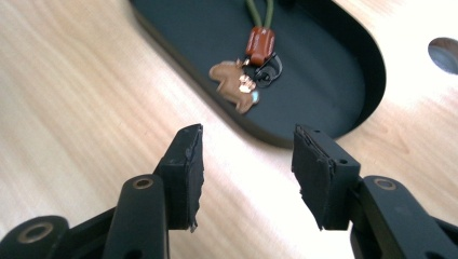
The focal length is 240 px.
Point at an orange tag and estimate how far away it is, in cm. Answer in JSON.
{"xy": [259, 46], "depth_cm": 23.8}
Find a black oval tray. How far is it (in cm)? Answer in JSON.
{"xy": [325, 94], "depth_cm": 23.1}
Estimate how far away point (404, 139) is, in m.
0.220
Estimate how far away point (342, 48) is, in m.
0.249
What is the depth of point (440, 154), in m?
0.216
